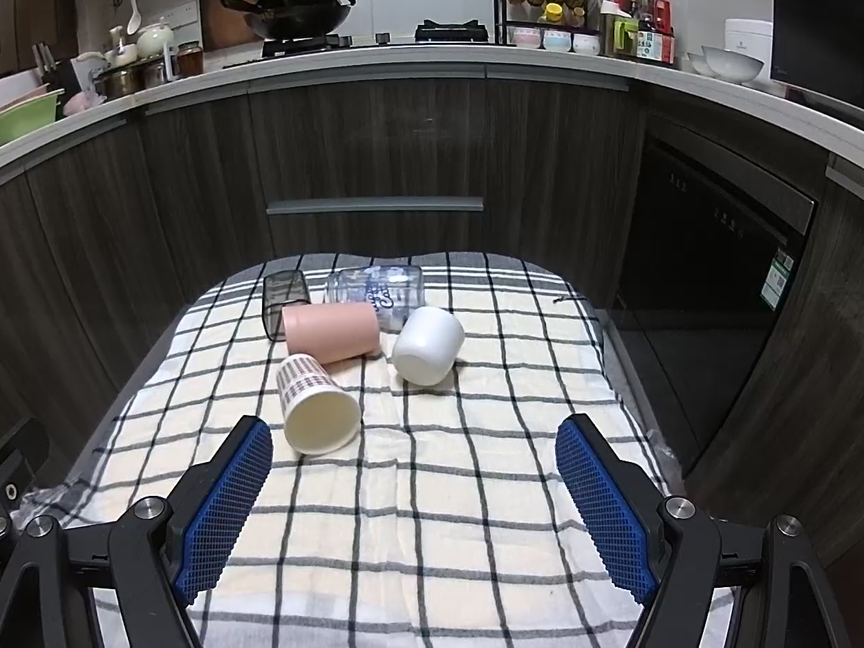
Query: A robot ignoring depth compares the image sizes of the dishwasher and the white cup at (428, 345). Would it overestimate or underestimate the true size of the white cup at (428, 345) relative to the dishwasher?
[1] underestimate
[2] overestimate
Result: 2
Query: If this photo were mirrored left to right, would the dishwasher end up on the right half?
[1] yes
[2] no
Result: 2
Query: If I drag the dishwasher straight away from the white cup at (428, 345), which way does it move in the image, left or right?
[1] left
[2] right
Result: 2
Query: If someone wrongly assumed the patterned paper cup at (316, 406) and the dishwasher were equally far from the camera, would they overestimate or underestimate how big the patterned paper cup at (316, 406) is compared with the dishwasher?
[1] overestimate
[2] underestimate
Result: 1
